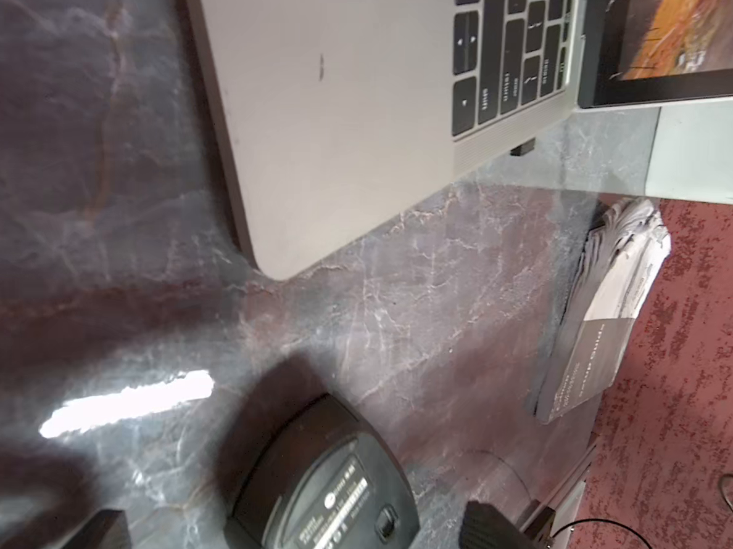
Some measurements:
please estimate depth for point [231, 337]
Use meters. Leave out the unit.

0.110

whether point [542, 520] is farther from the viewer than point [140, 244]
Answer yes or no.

yes

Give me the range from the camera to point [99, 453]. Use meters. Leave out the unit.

0.087

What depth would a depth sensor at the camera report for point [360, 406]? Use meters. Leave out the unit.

0.168

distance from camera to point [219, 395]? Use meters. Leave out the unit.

0.111

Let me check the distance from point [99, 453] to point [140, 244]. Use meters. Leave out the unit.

0.047

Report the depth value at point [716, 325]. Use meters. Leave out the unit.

0.602

